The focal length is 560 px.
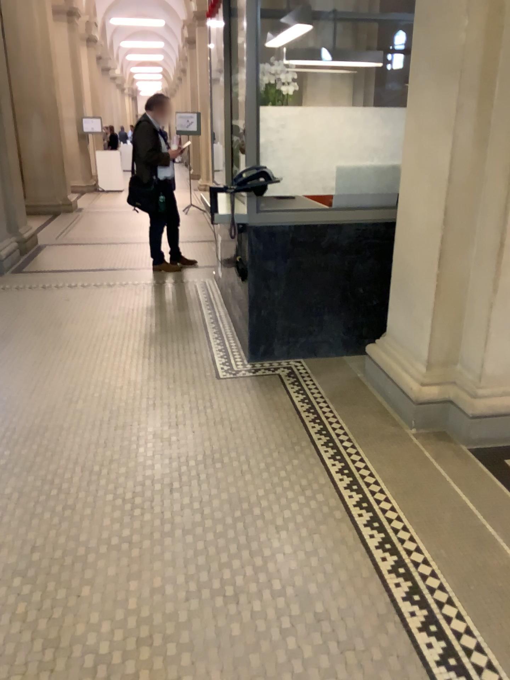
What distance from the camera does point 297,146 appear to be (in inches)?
134

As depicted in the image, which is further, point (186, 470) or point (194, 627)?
point (186, 470)

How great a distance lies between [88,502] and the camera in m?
2.34

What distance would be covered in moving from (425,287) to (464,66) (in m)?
1.02

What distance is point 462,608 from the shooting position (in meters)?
1.81

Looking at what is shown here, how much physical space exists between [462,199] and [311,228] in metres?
1.09

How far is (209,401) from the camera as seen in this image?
3238mm

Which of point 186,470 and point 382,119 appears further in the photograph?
point 382,119

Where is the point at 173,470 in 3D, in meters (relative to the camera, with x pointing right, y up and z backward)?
(-0.38, -0.60, -2.57)

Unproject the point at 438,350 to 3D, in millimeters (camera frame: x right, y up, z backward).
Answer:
(939, -65, -2893)

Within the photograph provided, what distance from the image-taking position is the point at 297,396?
130 inches

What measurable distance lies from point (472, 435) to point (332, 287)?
54.3 inches

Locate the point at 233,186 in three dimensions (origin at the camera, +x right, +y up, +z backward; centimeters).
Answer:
(-13, 87, -320)

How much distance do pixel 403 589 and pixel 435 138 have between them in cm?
199

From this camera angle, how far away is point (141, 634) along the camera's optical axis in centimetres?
172

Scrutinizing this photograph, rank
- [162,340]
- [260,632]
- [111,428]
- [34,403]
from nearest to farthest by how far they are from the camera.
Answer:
[260,632], [111,428], [34,403], [162,340]

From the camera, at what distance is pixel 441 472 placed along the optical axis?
8.30 feet

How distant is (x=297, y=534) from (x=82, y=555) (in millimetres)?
800

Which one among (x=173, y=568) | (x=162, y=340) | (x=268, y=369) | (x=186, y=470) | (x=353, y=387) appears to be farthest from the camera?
(x=162, y=340)

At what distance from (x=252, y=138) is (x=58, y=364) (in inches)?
75.9

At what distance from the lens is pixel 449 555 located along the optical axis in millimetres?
2033

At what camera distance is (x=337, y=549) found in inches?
81.5

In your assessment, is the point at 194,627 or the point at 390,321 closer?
the point at 194,627
